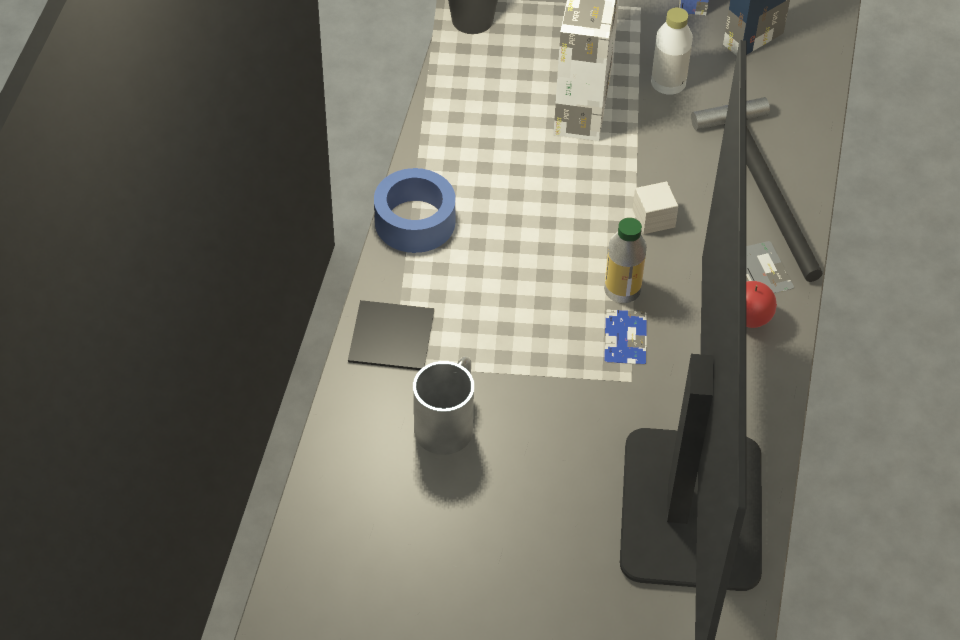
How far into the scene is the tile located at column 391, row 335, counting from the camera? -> The depth is 2.5 meters.
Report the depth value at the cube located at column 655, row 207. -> Around 2.6 meters.
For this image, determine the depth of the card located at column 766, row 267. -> Looks like 2.6 meters.
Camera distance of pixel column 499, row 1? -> Depth: 2.9 meters.
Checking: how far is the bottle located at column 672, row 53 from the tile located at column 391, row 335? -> ~0.6 meters
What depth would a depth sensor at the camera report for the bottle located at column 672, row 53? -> I'd estimate 2.7 meters.
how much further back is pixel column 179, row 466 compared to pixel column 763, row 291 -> Pixel column 179, row 466 is farther by 0.4 meters.
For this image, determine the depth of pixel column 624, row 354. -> It's about 2.5 meters away.
